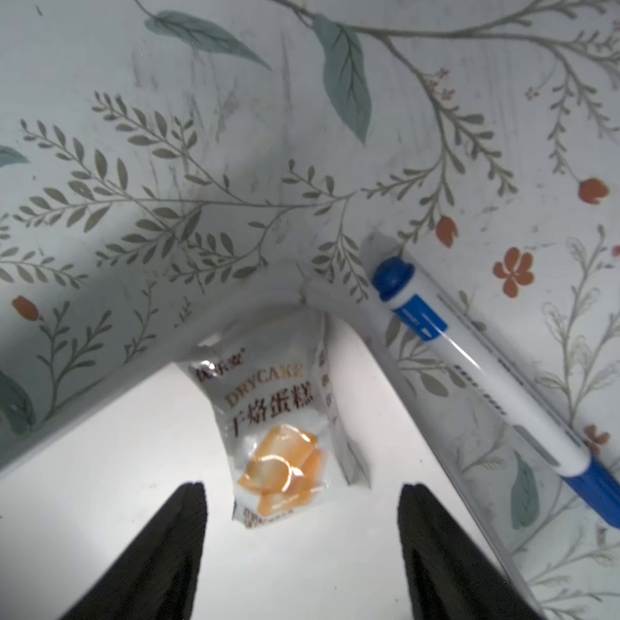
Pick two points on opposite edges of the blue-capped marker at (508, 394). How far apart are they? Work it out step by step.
True size: about 1.5 cm
Endpoints: (495, 408), (525, 378)
Size in the image = sqrt((525 - 495)^2 + (408 - 378)^2) = 42 px
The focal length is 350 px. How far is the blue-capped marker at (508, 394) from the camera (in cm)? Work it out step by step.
Depth = focal length * true size / size in the image = 350 * 1.5 / 42 = 12.5 cm
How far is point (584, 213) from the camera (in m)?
0.132
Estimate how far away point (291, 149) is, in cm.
12.2
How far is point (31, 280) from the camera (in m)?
0.123
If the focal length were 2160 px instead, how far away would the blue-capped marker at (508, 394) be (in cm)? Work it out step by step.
Depth = focal length * true size / size in the image = 2160 * 1.5 / 42 = 77.1 cm
